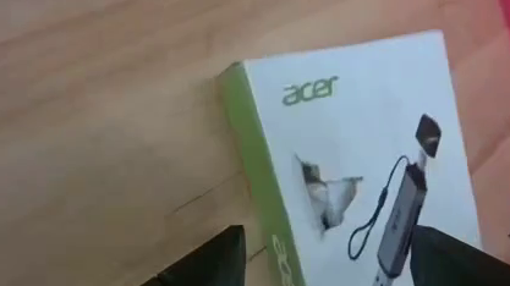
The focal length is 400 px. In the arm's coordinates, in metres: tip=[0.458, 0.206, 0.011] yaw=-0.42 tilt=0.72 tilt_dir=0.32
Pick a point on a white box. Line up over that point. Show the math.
White box: pixel (368, 210)
Spot straight below the gripper: (327, 244)
Offset right in the image ≈ 0.014 m
Offset up in the image ≈ 0.010 m
Image right, in the arm's axes = (cos(yaw), sin(yaw)) = (cos(-0.42), sin(-0.42)) = (0.913, -0.408)
Image up, in the arm's axes = (-sin(yaw), cos(yaw)) = (0.408, 0.913)
Move = offset right * image right + offset up * image up = 0.014 * (0.913, -0.408) + 0.010 * (0.408, 0.913) = (0.017, 0.003) m
Goal = tip + move = (0.458, 0.206) + (0.017, 0.003) = (0.475, 0.209) m
Distance to move = sqrt(0.017^2 + 0.003^2) = 0.017 m
Already lined up (within 0.02 m)? 0.017 < 0.02, so yes
